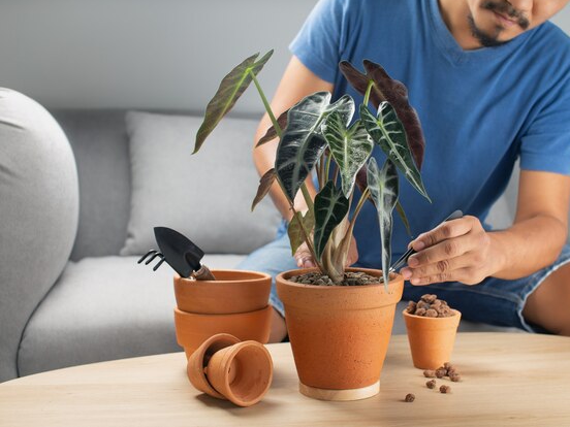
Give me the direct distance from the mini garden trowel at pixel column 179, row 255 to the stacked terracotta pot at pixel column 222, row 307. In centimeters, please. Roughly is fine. About 9 cm.
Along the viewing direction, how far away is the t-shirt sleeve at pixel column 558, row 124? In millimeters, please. It's 2188 mm away.
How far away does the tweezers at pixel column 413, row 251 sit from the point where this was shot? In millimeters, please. Estimated at 1653 mm.
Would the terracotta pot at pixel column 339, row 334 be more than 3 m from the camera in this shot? no
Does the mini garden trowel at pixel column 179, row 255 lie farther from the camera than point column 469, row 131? no
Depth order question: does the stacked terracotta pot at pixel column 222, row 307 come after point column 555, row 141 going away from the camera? no
